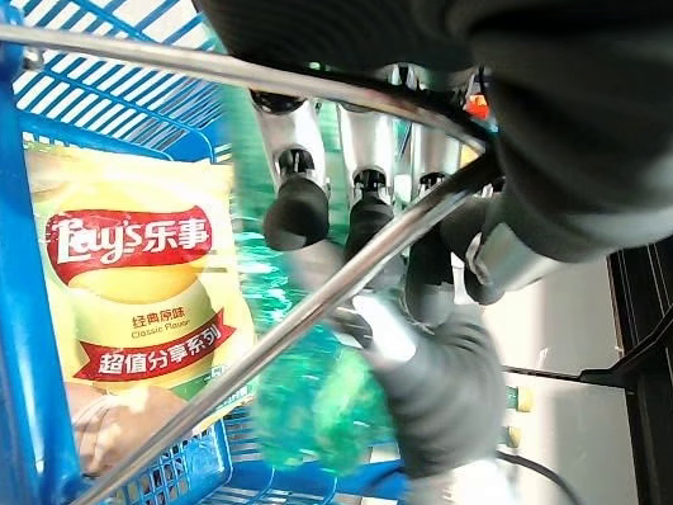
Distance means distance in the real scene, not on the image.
[request] How much is the distance from the spot at (x=303, y=141) to the spot at (x=506, y=262)?
[reply] Around 71 millimetres.
[request] Which has the larger distance to the camera, the spot at (x=174, y=236) or the spot at (x=303, y=141)?
[reply] The farther one is the spot at (x=174, y=236).
[request] Work out how far the spot at (x=317, y=229) is from the camera's viewpoint.
[reply] It's 126 millimetres away.
[request] Please compute the straight-line distance between the spot at (x=487, y=84) and the spot at (x=174, y=236).
[reply] Looks like 272 millimetres.
[request] Which is farther out, the spot at (x=183, y=66) or the spot at (x=487, y=84)?
[reply] It would be the spot at (x=183, y=66).
[request] The spot at (x=506, y=262) is how far from the camera?
[reply] It's about 93 millimetres away.
[request] How far from the camera would you say the spot at (x=340, y=60) is?
[reply] 83 millimetres, roughly.
[request] What distance is there between the spot at (x=317, y=229) and the spot at (x=183, y=66)?
[reply] About 53 millimetres, straight-line.
